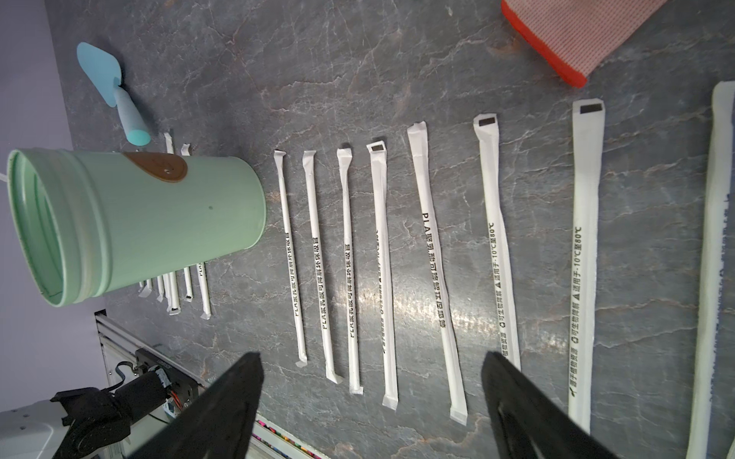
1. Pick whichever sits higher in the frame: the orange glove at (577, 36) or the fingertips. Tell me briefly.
The orange glove at (577, 36) is higher in the frame.
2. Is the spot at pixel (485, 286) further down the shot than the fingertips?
No.
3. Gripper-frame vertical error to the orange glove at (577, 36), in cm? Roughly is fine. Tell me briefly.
The gripper should go 11 centimeters up.
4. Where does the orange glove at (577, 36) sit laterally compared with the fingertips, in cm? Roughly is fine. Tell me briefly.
Roughly 12 centimeters to the right.
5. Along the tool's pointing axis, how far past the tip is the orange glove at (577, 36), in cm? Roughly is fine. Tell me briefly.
Roughly 11 centimeters.
